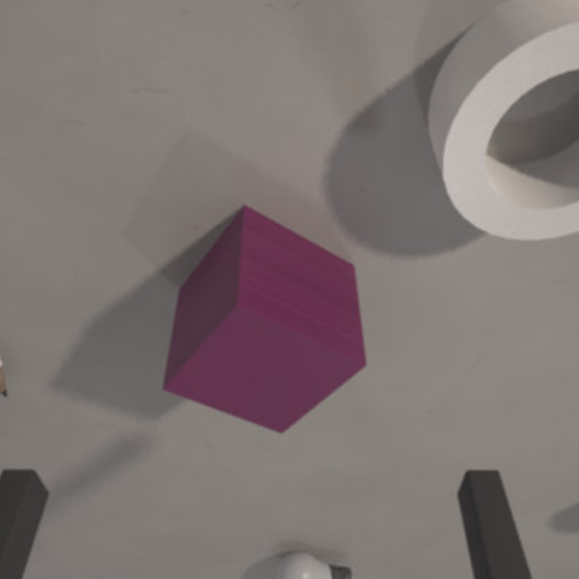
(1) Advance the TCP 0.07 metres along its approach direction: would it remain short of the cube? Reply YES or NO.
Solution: NO
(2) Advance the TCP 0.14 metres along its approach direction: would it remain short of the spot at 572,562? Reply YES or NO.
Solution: NO
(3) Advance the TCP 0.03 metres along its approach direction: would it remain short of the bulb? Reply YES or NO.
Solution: YES
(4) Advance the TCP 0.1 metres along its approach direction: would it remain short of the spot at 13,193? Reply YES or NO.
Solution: NO
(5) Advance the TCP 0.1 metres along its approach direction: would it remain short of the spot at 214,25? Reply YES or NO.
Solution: NO
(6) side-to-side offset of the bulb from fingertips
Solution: For the bulb: 0.018 metres right.
